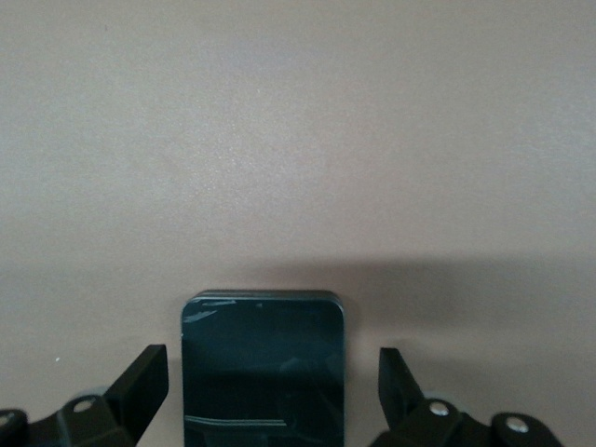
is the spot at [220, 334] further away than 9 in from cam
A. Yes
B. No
B

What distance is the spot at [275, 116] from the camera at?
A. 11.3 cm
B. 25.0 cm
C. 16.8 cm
C

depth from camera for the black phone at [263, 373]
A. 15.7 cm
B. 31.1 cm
A

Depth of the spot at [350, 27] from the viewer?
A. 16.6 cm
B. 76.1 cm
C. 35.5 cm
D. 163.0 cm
A

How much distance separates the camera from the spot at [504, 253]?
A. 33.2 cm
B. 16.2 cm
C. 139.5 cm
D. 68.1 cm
B

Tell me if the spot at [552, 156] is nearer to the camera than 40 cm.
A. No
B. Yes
B

